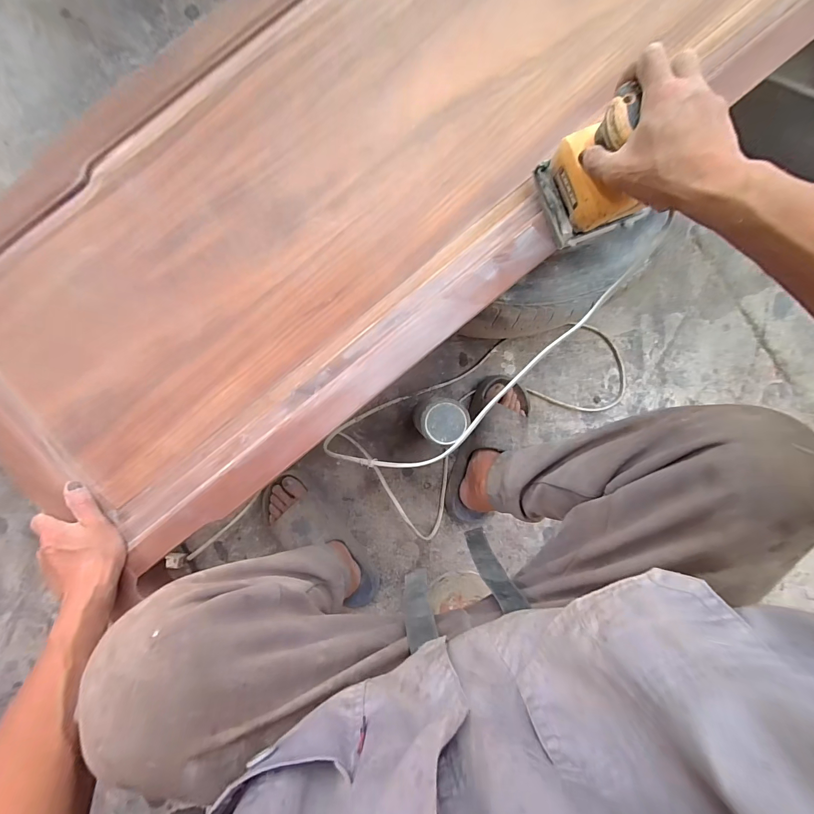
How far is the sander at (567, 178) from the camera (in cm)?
39.7
